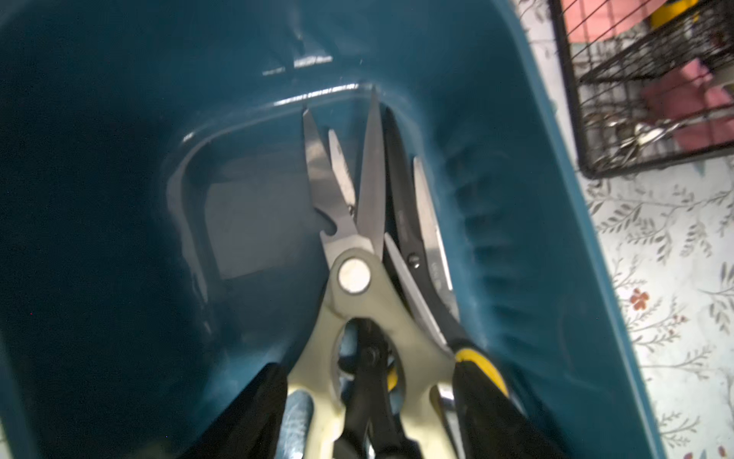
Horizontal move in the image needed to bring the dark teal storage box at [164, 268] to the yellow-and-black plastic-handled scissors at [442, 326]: right.
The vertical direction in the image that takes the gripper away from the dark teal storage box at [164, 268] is down.
